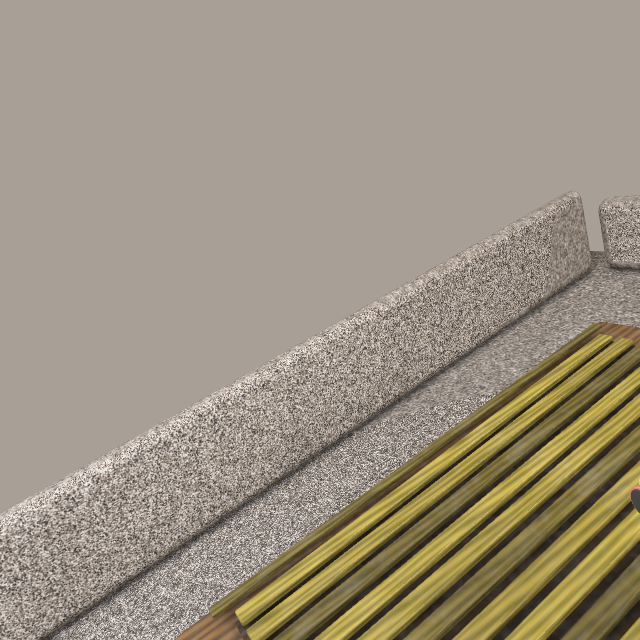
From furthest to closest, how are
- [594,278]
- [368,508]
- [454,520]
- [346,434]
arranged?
[594,278]
[346,434]
[368,508]
[454,520]

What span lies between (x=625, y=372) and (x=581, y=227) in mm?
2630

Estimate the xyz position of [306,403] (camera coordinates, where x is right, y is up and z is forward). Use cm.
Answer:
(-6.9, -42.9, 277.7)

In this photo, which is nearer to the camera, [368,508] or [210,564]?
[368,508]

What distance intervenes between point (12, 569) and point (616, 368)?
2.338 m

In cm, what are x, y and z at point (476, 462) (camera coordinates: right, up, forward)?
(35.4, -32.2, 122.3)

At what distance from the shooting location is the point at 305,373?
9.012ft

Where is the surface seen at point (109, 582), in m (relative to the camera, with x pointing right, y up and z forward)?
(-0.936, -1.167, 2.404)

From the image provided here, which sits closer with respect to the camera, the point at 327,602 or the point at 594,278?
the point at 327,602

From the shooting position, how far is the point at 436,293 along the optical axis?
122.20 inches

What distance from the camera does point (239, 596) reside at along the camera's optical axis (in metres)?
1.093

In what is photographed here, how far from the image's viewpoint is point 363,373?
293.0 cm

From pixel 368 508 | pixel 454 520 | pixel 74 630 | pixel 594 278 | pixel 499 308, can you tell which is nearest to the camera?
pixel 454 520

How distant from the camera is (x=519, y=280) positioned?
3434mm

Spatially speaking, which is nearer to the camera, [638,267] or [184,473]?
[184,473]

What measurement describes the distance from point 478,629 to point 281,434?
6.290ft

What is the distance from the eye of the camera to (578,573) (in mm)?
898

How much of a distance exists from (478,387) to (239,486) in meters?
1.380

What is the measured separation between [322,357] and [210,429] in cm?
66.4

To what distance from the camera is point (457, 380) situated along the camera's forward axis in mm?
3110

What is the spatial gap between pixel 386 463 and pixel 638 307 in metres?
1.806

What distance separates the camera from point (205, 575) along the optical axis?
92.94 inches

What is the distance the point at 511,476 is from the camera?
3.766 feet
